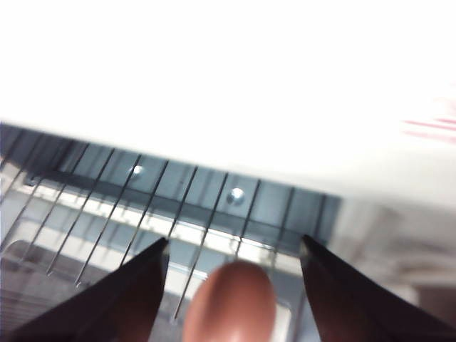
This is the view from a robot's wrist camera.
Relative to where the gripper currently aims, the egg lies 0.6 cm to the left and 0.5 cm down.
